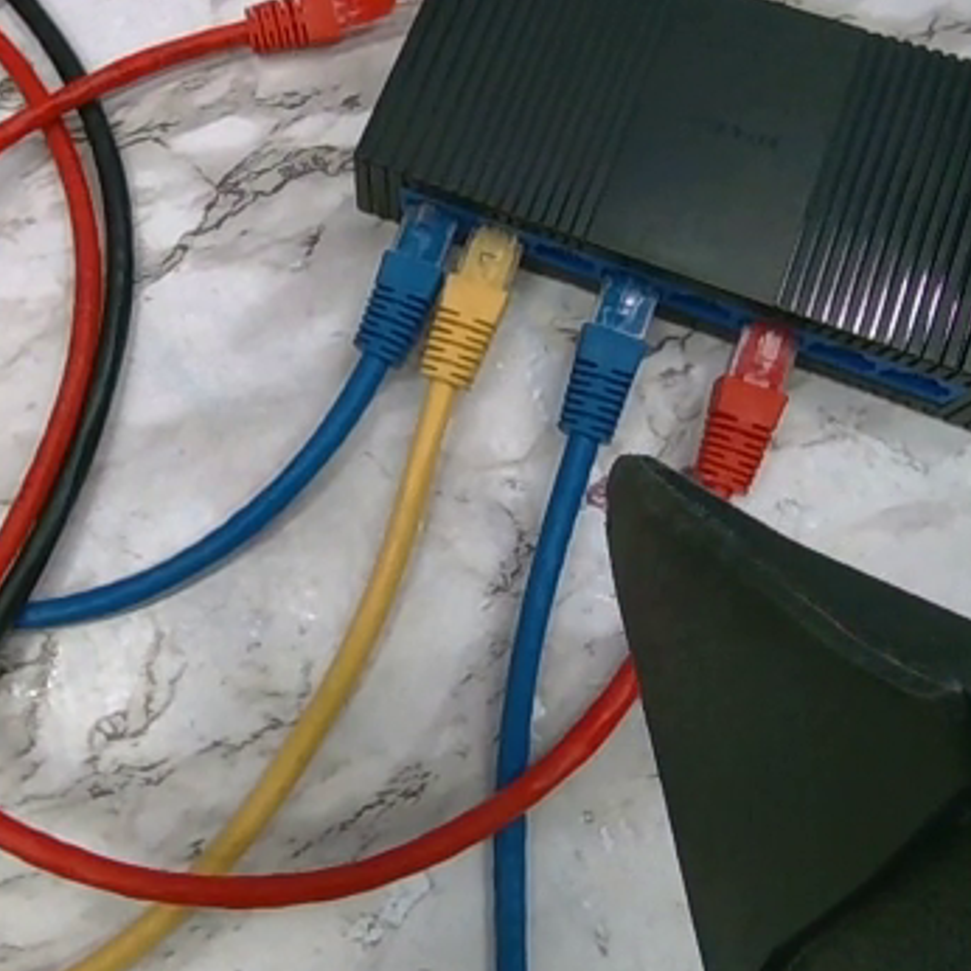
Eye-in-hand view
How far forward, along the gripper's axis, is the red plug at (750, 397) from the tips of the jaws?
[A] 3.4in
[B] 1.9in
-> [B]
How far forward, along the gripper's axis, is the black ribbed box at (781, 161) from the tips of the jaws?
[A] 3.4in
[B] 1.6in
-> [A]
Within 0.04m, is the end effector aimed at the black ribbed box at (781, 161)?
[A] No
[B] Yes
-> [A]
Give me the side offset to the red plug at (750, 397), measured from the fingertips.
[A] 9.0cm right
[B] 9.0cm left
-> [A]
